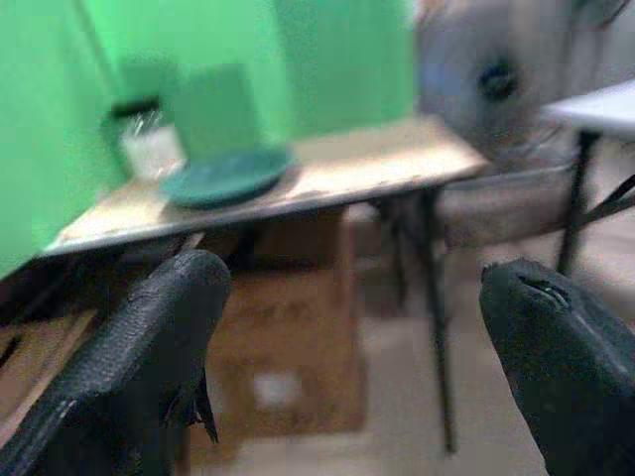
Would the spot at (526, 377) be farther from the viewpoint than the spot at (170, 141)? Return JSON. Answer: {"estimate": false}
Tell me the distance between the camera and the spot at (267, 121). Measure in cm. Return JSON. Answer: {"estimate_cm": 83.3}
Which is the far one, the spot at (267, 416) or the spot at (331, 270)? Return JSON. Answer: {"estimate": "spot at (267, 416)"}
